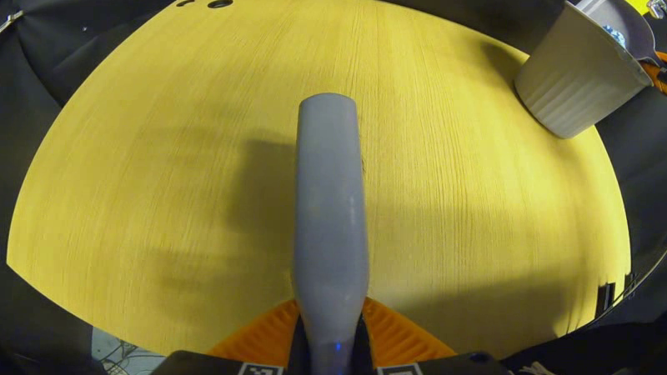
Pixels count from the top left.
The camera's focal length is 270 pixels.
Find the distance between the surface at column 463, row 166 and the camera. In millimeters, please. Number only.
244
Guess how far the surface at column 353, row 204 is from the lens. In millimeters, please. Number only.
120
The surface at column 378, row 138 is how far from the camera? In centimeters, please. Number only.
24.4
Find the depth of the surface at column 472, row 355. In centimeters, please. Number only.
6.8
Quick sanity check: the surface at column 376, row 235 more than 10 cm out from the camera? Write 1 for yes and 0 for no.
1
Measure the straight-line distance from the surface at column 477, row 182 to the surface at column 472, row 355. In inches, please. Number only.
8.2
